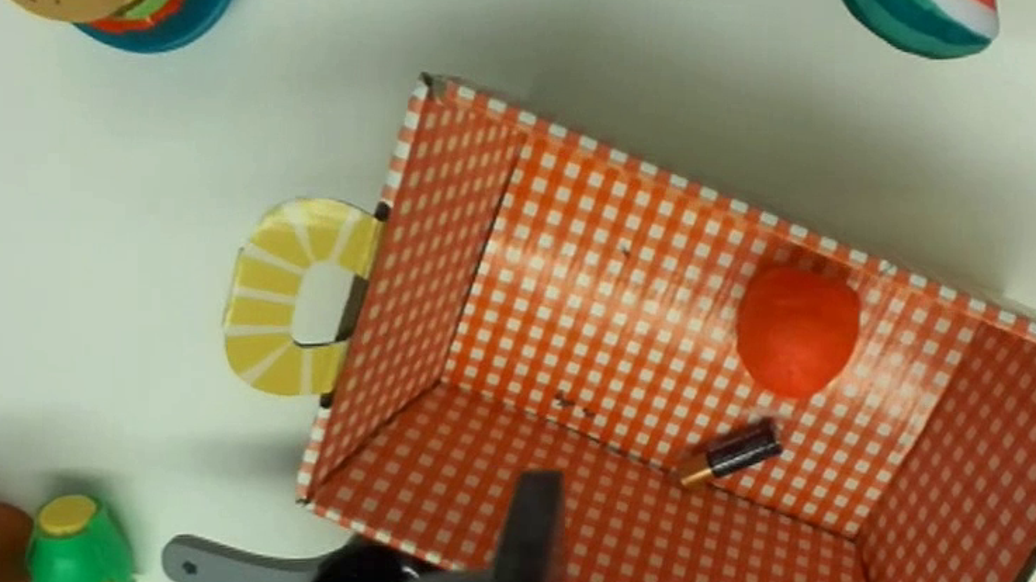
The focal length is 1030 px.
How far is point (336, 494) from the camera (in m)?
0.411
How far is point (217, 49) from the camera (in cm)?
43.7
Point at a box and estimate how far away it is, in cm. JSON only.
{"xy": [704, 578], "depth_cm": 44.3}
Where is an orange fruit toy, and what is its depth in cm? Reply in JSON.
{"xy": [799, 333], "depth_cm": 40.3}
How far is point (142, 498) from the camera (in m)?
0.540
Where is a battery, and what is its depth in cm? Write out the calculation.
Location: (738, 450)
Edges: (677, 474), (778, 433)
Span in pixels = √((778 - 677)² + (474 - 433)²) = 109 px
Physical span ≈ 5.1 cm
Depth = focal length · physical span / span in pixels = 1030 · 5.1 / 109 = 48.2 cm
